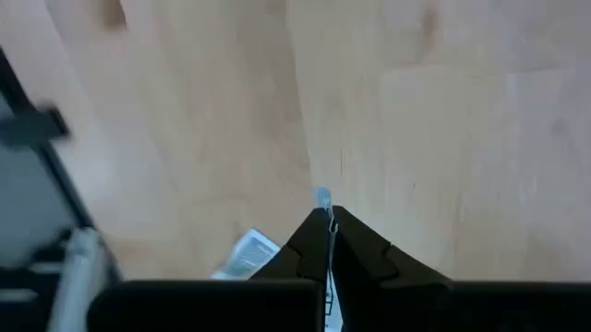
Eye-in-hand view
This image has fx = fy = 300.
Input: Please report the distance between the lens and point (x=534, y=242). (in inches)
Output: 7.9
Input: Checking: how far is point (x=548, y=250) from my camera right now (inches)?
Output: 8.0
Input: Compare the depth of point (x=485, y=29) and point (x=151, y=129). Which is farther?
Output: point (x=151, y=129)
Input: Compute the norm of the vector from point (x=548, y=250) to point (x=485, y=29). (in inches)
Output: 6.2
